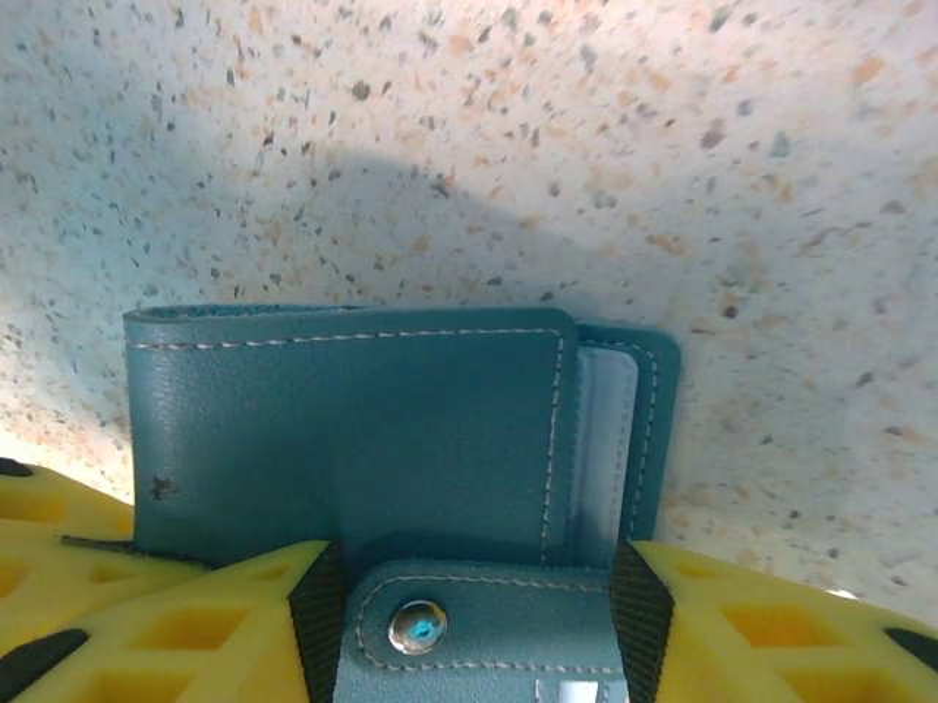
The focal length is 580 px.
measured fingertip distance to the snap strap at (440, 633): 0.013 m.
